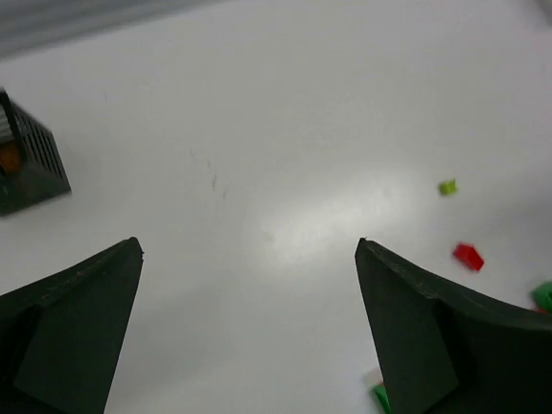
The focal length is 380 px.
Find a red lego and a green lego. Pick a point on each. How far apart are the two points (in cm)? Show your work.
Red lego: at (466, 253), depth ≈ 43.0 cm
Green lego: at (551, 294), depth ≈ 43.3 cm
Offset in the image plane ≈ 11.3 cm
Depth offset = 43.3 - 43.0 = 0.3 cm
Distance = √(offset in the image plane² + depth offset²) = √(11.3² + 0.3²) = 11.3 cm
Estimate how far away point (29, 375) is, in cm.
7.9
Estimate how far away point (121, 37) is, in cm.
44.1
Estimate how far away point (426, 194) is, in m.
0.454
